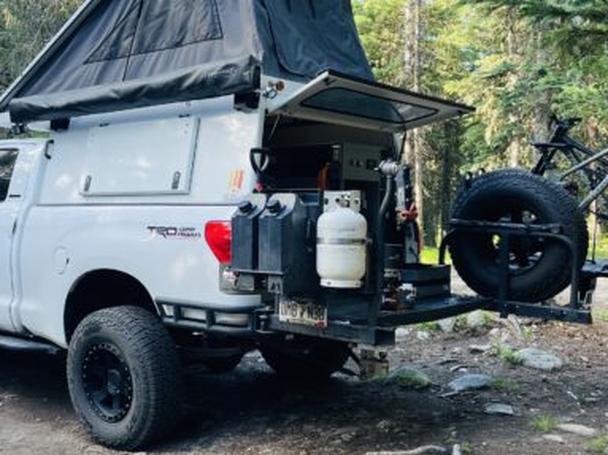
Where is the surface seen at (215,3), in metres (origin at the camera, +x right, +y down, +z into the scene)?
(-0.62, -1.55, 4.89)

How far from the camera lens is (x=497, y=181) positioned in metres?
5.03

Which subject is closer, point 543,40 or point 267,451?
point 267,451

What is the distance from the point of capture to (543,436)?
481 cm

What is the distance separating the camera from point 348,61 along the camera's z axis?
5654 millimetres

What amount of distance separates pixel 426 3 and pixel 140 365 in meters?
19.3

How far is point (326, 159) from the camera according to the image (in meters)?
5.43

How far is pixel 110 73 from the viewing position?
5.28m

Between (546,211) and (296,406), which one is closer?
(546,211)

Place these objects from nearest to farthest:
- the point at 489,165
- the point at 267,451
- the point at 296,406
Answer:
the point at 267,451 < the point at 296,406 < the point at 489,165

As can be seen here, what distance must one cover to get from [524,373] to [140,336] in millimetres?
3873

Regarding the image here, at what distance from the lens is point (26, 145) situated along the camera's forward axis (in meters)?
5.70

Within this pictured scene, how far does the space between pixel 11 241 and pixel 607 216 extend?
457 centimetres

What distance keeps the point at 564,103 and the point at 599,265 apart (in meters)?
8.66

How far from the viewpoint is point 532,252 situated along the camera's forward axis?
5.18 meters

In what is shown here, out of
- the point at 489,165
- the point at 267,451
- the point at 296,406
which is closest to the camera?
the point at 267,451

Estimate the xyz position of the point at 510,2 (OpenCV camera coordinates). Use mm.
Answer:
(1765, -1936, 6203)

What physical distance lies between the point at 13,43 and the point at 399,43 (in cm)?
1164

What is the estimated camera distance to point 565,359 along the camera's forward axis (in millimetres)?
7316

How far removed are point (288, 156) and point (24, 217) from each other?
82.8 inches

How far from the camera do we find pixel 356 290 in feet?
13.4

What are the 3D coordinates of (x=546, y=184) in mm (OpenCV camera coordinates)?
(1611, -285, 4820)
